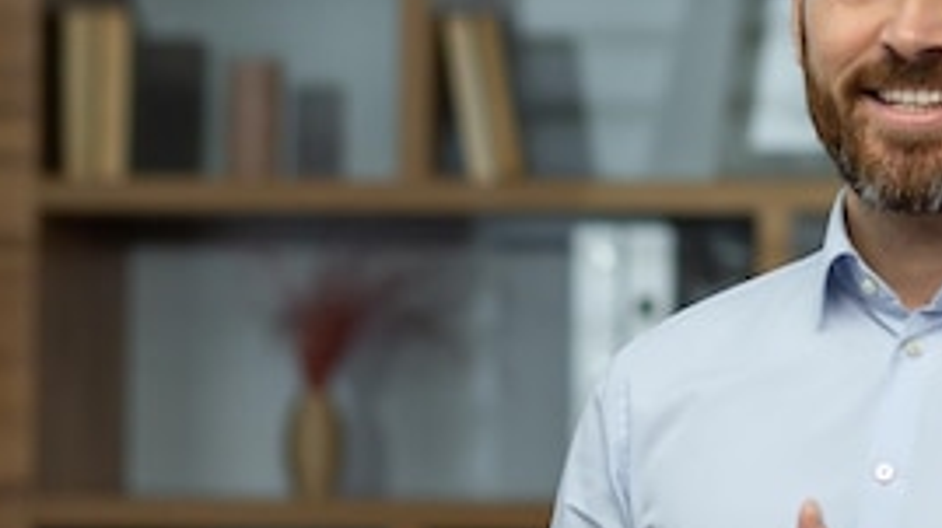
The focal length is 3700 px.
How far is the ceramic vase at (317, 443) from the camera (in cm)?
478.9
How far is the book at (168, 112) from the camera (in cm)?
497.3
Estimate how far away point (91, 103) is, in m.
4.766
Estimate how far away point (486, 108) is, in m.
4.750
